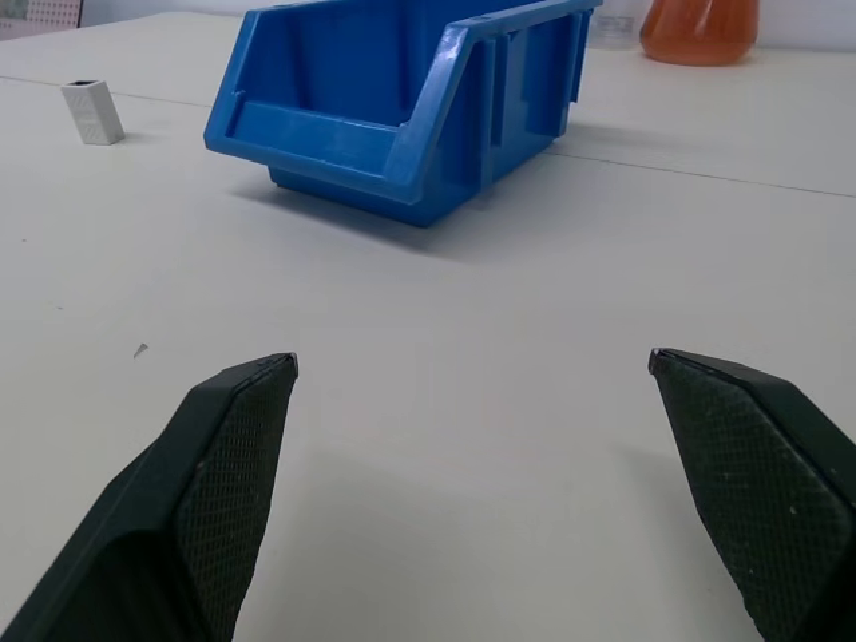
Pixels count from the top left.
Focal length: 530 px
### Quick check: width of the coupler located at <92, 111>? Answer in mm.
Around 25 mm, I'd say.

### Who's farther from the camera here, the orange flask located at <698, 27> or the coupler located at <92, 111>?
Probably the orange flask.

